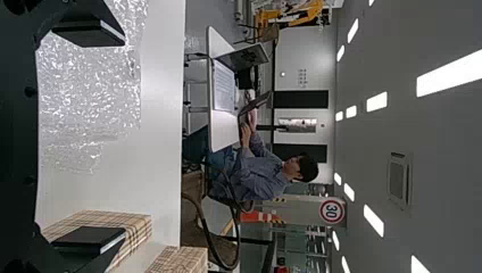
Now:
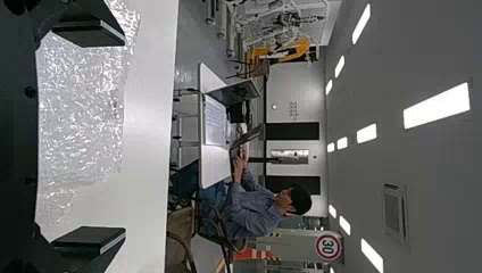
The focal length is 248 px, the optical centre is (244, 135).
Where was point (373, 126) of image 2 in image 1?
[384, 95]
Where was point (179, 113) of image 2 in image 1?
[187, 79]
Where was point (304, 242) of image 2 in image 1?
[308, 207]
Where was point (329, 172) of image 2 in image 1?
[336, 140]
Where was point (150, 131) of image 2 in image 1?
[164, 93]
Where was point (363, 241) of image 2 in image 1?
[365, 207]
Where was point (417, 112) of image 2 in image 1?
[431, 79]
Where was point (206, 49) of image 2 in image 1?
[213, 12]
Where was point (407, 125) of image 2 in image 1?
[419, 93]
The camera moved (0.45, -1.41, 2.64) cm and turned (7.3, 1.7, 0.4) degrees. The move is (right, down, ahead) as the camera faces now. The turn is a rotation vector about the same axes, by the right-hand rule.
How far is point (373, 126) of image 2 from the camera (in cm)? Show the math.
In image 1: (384, 95)
Lens distortion: small
Without the rotation = (384, 95) rotated by (-7.3, -1.7, -0.4) degrees = (373, 126)
Shift in x = 373 − 373 = 0 px, too small to triangulate
Depth by eye ≈ 441.2 cm
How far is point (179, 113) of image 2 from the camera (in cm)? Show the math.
In image 1: (187, 79)
Lens distortion: small
Without the rotation = (187, 79) rotated by (-7.3, -1.7, -0.4) degrees = (180, 112)
Shift in x = 180 − 179 = 1 px, too small to triangulate
Depth by eye ≈ 231.0 cm
